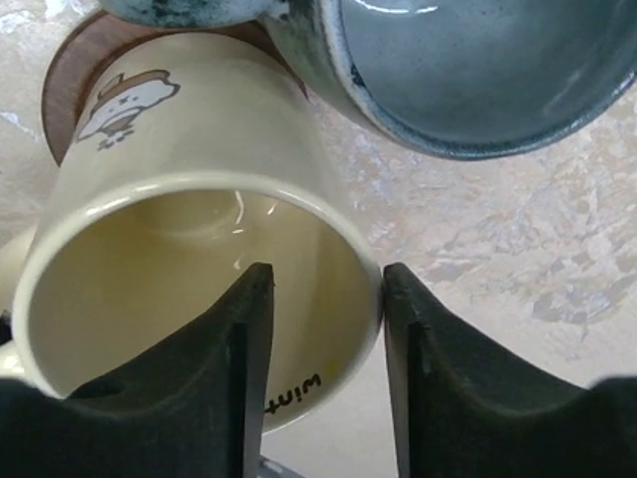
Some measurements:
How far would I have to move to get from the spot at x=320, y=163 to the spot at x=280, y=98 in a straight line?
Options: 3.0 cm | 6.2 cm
3.0 cm
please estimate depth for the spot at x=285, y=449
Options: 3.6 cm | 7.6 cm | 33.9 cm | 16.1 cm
33.9 cm
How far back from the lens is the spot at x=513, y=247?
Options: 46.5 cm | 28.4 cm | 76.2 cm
28.4 cm
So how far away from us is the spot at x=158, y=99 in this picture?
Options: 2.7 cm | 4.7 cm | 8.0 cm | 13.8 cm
13.8 cm
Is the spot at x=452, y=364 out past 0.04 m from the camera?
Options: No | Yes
Yes
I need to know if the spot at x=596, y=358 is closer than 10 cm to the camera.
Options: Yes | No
No
